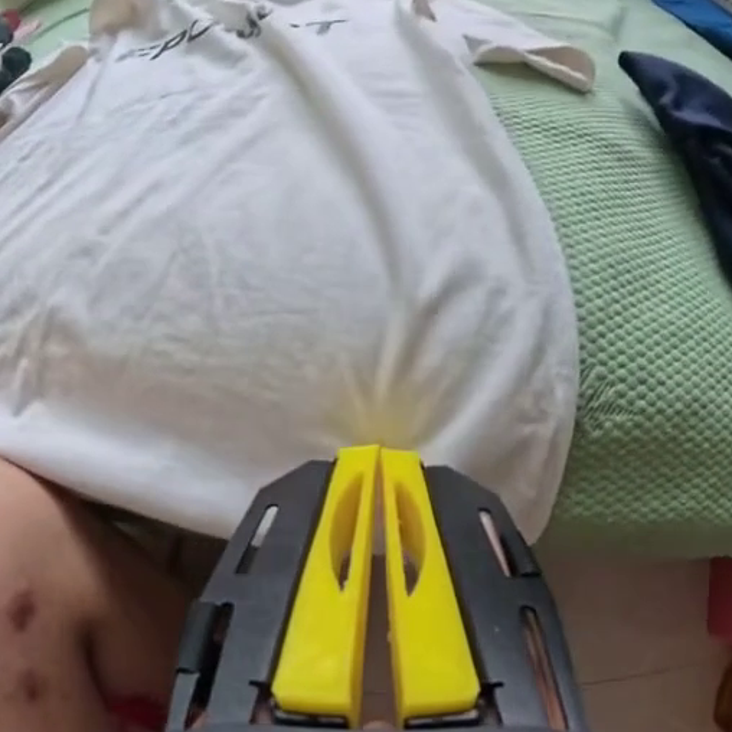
measured distance the surface at (288, 273) to the surface at (565, 476) - 169 mm
farther from lens, the surface at (294, 193) or the surface at (333, 309) - The surface at (294, 193)
the surface at (529, 141) distance from viewpoint - 241 mm
Euclidean distance the surface at (294, 193) to the surface at (529, 141) - 156 mm
estimated depth of the surface at (288, 273) - 193 mm
camera depth of the surface at (565, 476) - 182 mm
depth of the surface at (624, 532) - 188 mm
